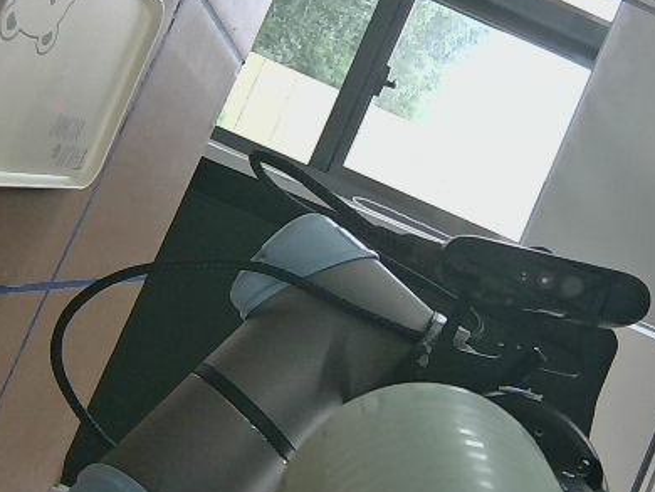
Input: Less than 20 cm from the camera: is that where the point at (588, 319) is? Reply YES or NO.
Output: NO
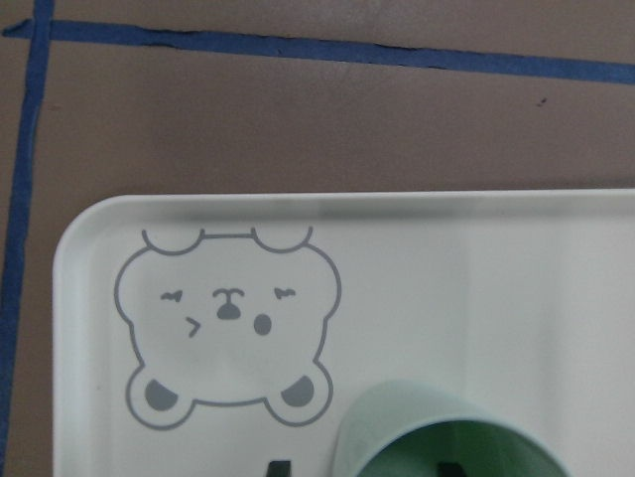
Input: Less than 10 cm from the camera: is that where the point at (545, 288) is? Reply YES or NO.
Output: NO
